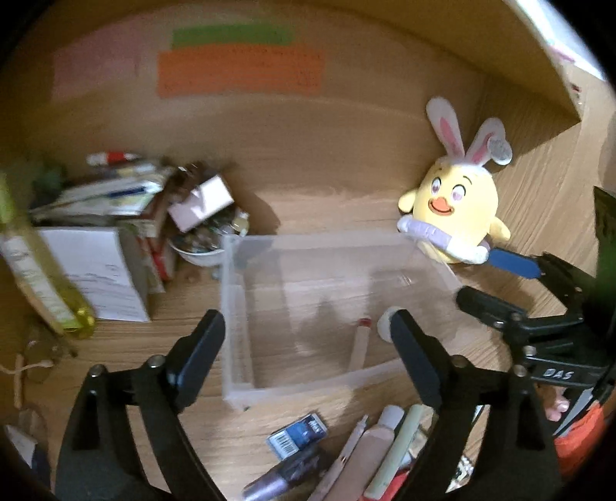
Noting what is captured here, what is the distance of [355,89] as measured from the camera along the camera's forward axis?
0.266 meters

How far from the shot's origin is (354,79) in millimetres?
255

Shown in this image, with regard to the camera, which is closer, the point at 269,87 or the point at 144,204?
the point at 144,204

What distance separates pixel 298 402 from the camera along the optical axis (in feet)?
0.632

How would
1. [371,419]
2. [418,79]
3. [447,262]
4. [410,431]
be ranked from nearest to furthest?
[410,431] < [371,419] < [418,79] < [447,262]

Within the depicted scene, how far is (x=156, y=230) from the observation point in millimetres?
215

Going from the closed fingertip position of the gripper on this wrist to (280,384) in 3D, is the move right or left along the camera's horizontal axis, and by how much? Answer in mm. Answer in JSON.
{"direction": "left", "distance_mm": 26}

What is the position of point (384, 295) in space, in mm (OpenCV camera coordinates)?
(104, 63, 306)

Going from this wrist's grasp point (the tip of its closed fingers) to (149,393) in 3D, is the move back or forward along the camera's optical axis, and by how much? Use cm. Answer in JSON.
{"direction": "back", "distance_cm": 7.8}

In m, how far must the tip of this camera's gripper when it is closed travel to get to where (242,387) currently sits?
0.074

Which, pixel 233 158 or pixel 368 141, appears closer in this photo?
pixel 233 158

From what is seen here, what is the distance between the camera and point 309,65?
0.753 ft

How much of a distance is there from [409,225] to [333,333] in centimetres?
21.1

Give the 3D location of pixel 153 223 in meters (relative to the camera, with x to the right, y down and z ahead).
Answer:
(-0.160, -0.027, 0.206)

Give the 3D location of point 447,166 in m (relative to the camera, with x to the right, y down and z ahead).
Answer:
(0.221, -0.131, 0.310)

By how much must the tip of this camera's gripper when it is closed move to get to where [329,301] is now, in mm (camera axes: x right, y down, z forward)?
(28, 30, 159)

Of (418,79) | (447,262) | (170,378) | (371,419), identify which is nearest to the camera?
(170,378)

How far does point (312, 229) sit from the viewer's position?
41.1 cm

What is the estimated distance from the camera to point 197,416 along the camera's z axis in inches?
6.40

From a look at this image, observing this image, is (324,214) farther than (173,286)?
Yes

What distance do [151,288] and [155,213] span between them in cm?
10.4

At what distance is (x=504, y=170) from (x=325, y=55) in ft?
1.141

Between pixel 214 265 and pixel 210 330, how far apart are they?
20.1cm

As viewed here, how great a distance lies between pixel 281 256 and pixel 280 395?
161mm

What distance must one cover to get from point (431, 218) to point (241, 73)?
33.7 centimetres

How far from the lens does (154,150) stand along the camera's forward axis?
0.241 meters

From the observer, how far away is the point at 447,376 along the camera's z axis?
63 millimetres
